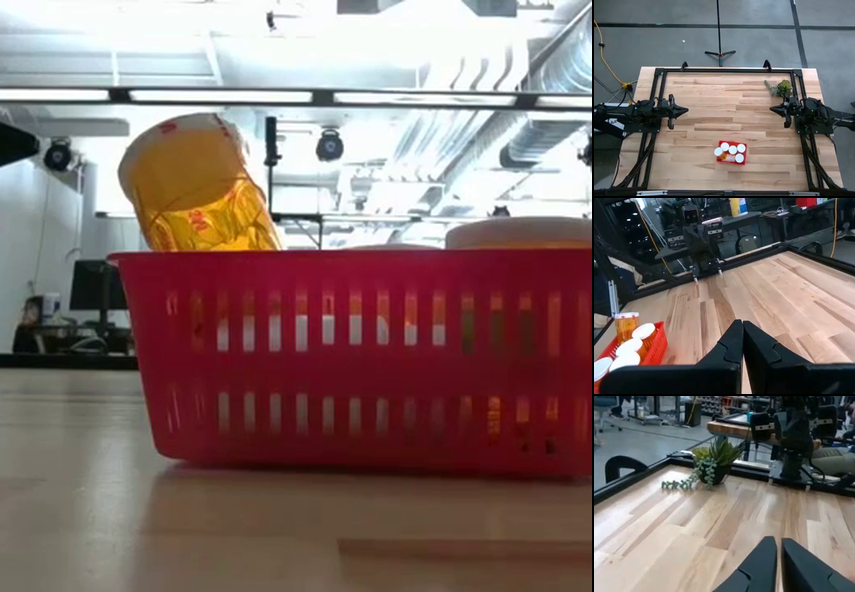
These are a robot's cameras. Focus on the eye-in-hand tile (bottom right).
Q: Tell me if the point at (839, 495) is beyond 48 cm from the camera. (yes/no)
A: yes
Q: Compute the norm of the vector from the point at (824, 401) to the point at (839, 495). Tell me briefly.
A: Just about 27.3 cm.
Q: Does the camera see the point at (594, 570) at a greater distance than the point at (827, 426)? (yes/no)
A: no
Q: what is distance of the point at (824, 401) to the camera
Tell me briefly.
A: 58.0 cm.
Q: Which is more close to camera, the point at (840, 447) or the point at (761, 431)? Tell me briefly.
A: The point at (761, 431), it seems.
Q: the depth at the point at (648, 541)? Tell me briefly.
A: Looks like 44.5 cm.
Q: Report the point-to-point distance between the point at (594, 570) and the point at (840, 447). Tell me briefly.
A: Close to 205.2 cm.
Q: If you measured straight from the point at (761, 431) to the point at (648, 541) with a ruler, what would you get? Answer in a sentence.
A: They're about 34.7 cm apart.
